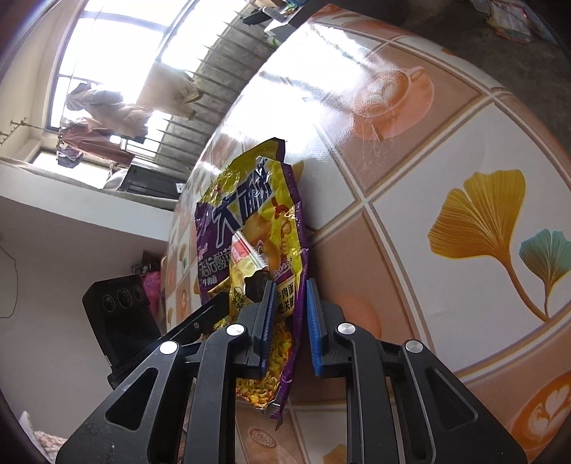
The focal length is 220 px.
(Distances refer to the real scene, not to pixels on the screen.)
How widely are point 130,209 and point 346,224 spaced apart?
1540 mm

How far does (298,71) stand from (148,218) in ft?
4.653

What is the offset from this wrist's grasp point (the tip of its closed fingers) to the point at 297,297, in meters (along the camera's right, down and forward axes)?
(0.002, 0.002, 0.000)

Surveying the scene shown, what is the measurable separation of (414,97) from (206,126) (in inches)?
98.85

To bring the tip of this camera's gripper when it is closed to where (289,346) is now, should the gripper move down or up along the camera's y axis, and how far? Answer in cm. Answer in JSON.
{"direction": "down", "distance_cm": 3.3}

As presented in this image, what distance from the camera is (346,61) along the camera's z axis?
180 mm

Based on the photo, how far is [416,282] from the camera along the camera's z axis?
10.5 cm

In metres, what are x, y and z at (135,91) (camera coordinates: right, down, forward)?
(-1.603, -1.458, 1.441)

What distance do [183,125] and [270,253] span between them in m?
2.506

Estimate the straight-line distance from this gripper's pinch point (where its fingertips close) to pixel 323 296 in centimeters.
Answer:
3.3

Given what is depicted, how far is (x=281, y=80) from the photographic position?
0.283 meters

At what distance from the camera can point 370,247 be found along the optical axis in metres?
0.133

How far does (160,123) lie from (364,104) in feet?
8.249

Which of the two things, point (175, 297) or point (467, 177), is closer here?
point (467, 177)

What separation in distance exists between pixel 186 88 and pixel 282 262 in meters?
2.297

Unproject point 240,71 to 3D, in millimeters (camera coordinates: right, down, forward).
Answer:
(-525, -1649, 1737)

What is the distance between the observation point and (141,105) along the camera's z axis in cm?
151.6

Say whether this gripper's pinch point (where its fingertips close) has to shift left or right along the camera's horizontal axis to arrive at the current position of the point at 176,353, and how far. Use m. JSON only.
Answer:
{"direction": "left", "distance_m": 0.043}

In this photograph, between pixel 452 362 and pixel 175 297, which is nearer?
pixel 452 362

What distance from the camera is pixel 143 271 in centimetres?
125.4

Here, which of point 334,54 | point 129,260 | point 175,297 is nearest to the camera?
point 334,54

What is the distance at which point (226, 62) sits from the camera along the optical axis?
1.602 metres

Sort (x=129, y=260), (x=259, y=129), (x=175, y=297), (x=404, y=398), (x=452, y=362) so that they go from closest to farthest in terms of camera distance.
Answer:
1. (x=404, y=398)
2. (x=452, y=362)
3. (x=259, y=129)
4. (x=175, y=297)
5. (x=129, y=260)

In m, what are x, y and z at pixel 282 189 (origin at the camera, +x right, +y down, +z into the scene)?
(-0.007, -0.033, 0.160)

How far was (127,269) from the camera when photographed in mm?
1304

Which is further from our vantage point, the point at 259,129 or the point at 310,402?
the point at 259,129

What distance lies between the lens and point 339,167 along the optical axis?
16.6cm
